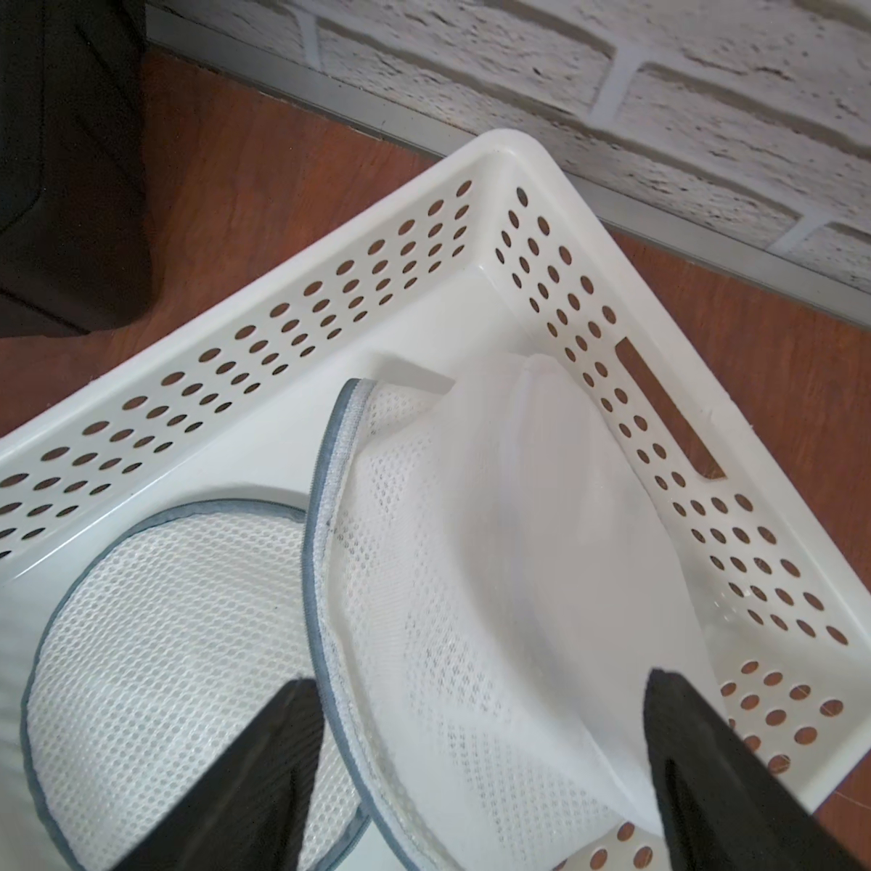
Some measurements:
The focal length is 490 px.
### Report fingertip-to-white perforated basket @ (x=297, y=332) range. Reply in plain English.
6.5 inches.

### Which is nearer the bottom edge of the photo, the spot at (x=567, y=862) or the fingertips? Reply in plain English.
The spot at (x=567, y=862) is closer to the bottom edge than the fingertips.

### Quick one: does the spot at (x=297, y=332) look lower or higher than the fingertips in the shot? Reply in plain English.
The spot at (x=297, y=332) is higher in the shot.

